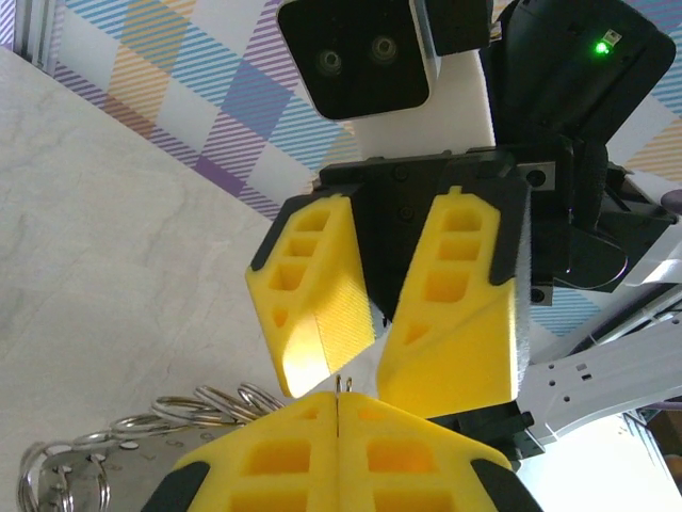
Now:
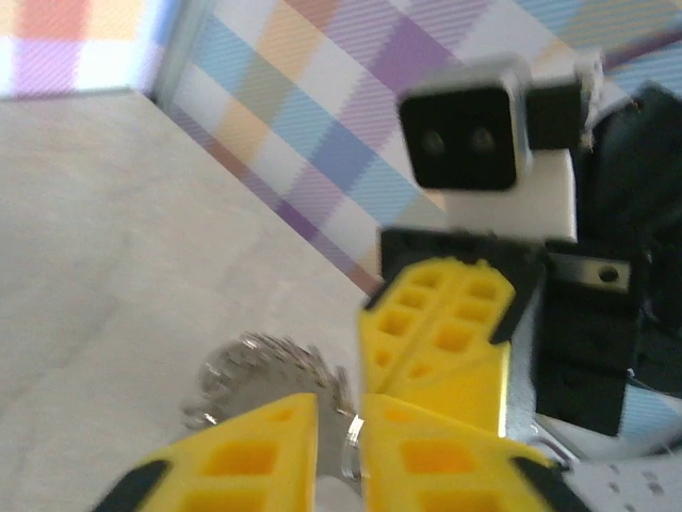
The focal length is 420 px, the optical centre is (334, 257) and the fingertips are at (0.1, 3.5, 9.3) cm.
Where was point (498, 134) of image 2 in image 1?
[401, 41]
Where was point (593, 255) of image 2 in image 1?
[521, 161]
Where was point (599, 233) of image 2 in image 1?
[516, 135]
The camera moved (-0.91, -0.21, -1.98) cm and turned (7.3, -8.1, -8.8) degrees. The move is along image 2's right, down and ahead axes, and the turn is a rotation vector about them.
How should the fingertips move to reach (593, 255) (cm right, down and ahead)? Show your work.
Same point in image 1: (521, 161)
Lens distortion: small
Corrected for the turn = (521, 161) rotated by (-7.3, 8.1, 8.8) degrees = (603, 247)
Shift in x = 603 − 593 = 10 px
Pixels from centre = 603 − 334 = 269 px
Depth = (focal length × move right − pixels from centre × move ahead) ÷ shift = (420 × (-0.91) − 269 × (-1.98)) ÷ 10 = (-382.2 − (-532.62)) ÷ 10 = 150.42 ÷ 10 = 15.0 cm
Right of the camera = (x − centre x) × depth ÷ focal length = (593 − 334) × 15.0 ÷ 420 = 9.2 cm
Down from the camera = (y − centre y) × depth ÷ focal length = (255 − 257) × 15.0 ÷ 420 = -0.1 cm
Offset = (right, down, depth) − fingertips = (9.2, -0.1, 15.0) − (0.1, 3.5, 9.3) = (9.1, -3.6, 5.7) cm
Would the fingertips close on that exact spot? no
